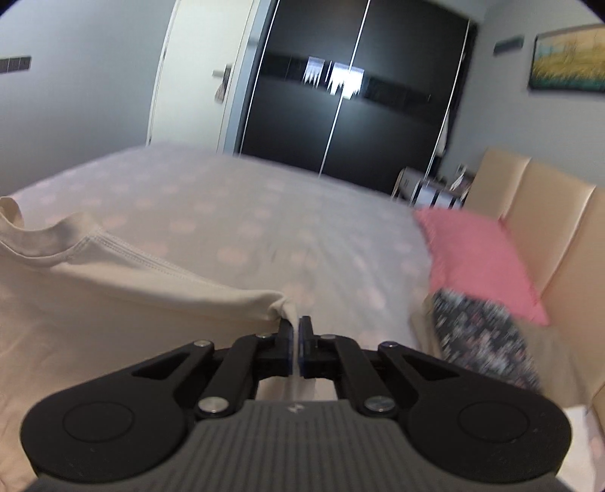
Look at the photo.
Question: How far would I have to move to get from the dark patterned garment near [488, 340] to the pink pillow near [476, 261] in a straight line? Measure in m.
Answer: 0.42 m

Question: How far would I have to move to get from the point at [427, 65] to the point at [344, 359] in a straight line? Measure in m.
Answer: 2.71 m

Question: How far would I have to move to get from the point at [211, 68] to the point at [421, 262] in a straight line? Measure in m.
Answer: 2.44 m

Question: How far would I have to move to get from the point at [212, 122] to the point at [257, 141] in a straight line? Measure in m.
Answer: 0.48 m

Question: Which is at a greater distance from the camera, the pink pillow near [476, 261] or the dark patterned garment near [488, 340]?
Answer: the pink pillow

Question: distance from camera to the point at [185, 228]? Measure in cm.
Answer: 72 cm

